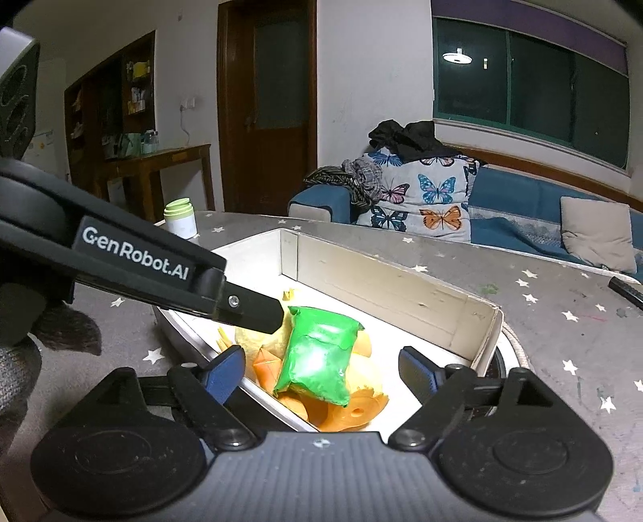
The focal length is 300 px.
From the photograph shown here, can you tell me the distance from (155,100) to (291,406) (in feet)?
10.40

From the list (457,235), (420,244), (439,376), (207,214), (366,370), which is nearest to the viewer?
(439,376)

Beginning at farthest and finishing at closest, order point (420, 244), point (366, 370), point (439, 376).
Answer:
point (420, 244) → point (366, 370) → point (439, 376)

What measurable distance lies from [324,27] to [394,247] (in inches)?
77.84

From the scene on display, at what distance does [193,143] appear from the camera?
2.29 m

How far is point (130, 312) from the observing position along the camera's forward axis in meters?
0.33

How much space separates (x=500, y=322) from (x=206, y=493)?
23.9 cm

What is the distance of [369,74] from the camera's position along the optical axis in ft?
5.32

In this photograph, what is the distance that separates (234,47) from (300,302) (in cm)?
253.2

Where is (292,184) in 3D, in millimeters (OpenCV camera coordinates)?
(-239, -751, 2313)

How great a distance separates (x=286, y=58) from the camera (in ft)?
6.24

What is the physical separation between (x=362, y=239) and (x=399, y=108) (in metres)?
1.59

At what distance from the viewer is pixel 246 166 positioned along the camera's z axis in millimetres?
2418

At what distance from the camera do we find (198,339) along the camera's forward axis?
19.0 cm

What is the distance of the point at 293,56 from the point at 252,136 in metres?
0.77

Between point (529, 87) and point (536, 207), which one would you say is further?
point (529, 87)

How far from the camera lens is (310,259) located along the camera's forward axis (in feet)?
1.18

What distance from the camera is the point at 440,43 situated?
178.3 cm

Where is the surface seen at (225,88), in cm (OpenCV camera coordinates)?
(-77.4, -151.6, 194.6)

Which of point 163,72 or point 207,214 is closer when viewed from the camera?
point 207,214

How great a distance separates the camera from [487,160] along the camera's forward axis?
1.75m

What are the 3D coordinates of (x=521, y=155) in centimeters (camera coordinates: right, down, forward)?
(155.6, -95.8, 180.8)

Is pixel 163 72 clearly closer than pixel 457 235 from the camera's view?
No
